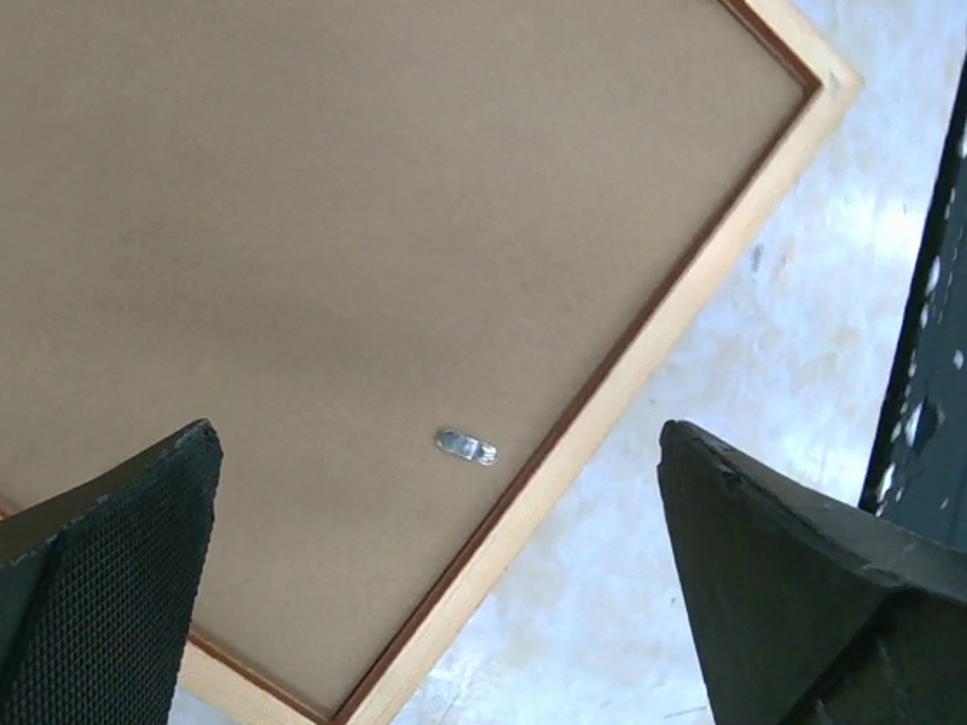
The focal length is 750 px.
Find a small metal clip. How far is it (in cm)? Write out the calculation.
Location: (468, 448)
Edge pixels: (438, 436), (496, 459)
Size in the image = √((496 - 438)² + (459 - 436)²) = 62 px
Physical size ≈ 2.3 cm
Distance = focal length × physical size / size in the image = 750 × 2.3 / 62 = 27.8 cm
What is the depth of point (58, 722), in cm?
8.6
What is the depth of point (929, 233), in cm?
32.6
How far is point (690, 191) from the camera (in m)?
0.291
